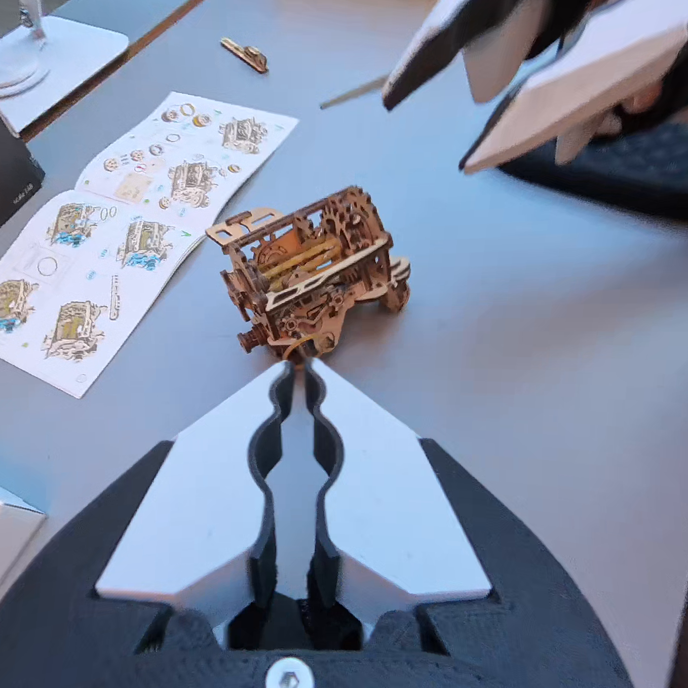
For this image, determine the depth of the brown laser-cut wooden model seen at (311, 272).
A. 134 millimeters
B. 81 millimeters
C. 221 millimeters

C.

Camera distance of the spot at (591, 361)?
A. 1178 millimeters
B. 2522 millimeters
C. 550 millimeters
D. 257 millimeters

D.

Judging from the image, how far is the spot at (331, 587) from the brown laser-cut wooden model seen at (311, 272)?
A. 172 millimeters
B. 107 millimeters

A.

what is distance of the spot at (196, 367) to the camera
A. 255 millimeters
B. 380 millimeters
C. 564 millimeters

A.

Relative to the camera, is the spot at (345, 539) nearer than the spot at (399, 432)?
A. Yes
B. No

A.

How much distance separates the camera from the spot at (259, 257)?
A. 30 millimeters
B. 58 millimeters
C. 114 millimeters
D. 225 millimeters

D.

Tell me whether the spot at (331, 587) is closer to the camera than the spot at (336, 415).
A. No
B. Yes

B.

